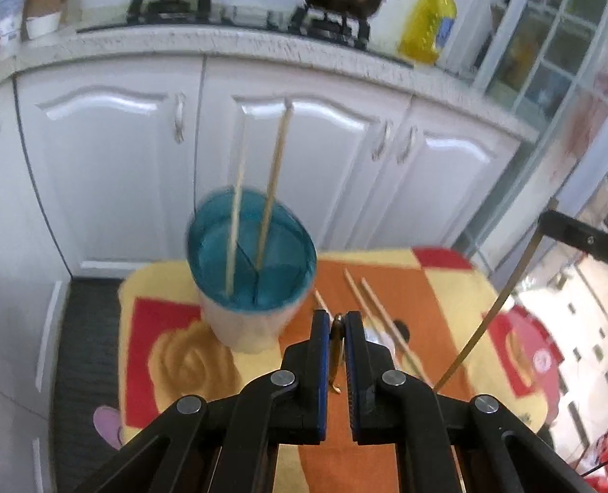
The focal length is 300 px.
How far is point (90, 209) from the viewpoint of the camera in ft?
2.014

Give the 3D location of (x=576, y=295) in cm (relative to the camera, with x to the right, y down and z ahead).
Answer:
(195.9, 35.9, 149.1)

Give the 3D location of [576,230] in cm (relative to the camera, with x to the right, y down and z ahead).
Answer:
(17.0, -1.1, 13.1)

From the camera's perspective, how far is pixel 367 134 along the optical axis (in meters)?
0.634

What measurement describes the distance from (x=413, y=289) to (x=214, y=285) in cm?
30.8

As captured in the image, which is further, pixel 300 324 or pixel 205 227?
pixel 300 324

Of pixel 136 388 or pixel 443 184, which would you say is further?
pixel 443 184

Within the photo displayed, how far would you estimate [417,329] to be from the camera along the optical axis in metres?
0.395

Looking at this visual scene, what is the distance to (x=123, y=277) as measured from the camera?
2.635 feet

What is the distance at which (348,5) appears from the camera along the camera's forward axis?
569 mm

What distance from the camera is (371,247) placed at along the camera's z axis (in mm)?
945

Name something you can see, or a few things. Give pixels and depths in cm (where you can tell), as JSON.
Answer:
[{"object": "slim brown chopstick", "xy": [336, 355]}, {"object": "checkered cloth", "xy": [436, 291], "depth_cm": 45.5}]

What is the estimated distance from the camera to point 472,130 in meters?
0.658

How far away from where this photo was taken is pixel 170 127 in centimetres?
52.8

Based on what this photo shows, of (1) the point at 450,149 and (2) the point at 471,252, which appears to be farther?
(2) the point at 471,252

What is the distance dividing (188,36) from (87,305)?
2.639 ft

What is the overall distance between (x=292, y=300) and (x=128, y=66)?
514mm

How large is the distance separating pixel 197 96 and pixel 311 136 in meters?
0.257
